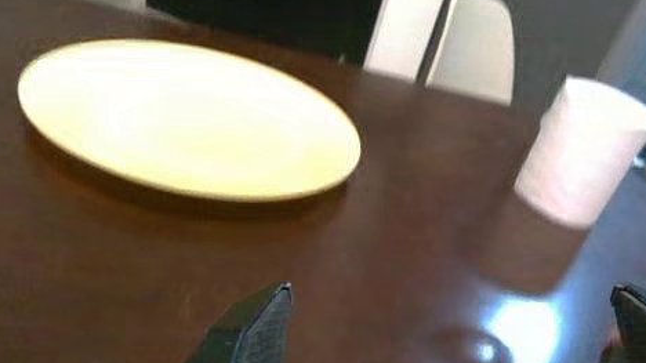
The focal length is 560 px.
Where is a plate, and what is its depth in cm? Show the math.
Location: (124, 124)
Edges: (18, 86), (359, 154)
Apparent span = sqrt((359 - 18)^2 + (154 - 86)^2) = 348 px
Physical span: about 20.9 cm
Depth = focal length * physical span / apparent span = 560 * 20.9 / 348 = 33.6 cm
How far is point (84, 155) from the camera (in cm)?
28.7
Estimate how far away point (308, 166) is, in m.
0.38
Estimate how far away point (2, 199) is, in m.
0.27
